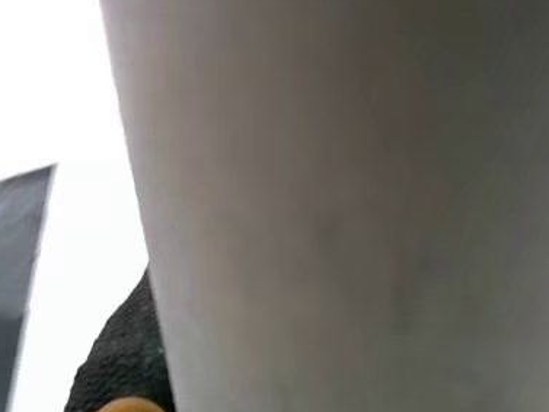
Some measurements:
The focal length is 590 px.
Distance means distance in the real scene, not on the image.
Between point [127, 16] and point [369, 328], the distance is 0.036 m.
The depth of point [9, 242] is 0.323 m.
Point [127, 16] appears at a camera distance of 0.052 m.
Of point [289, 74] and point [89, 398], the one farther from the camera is point [89, 398].
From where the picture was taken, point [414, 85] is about 0.044 m away.
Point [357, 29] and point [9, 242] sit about 0.318 m from each other.
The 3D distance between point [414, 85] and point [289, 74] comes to 0.010 m.
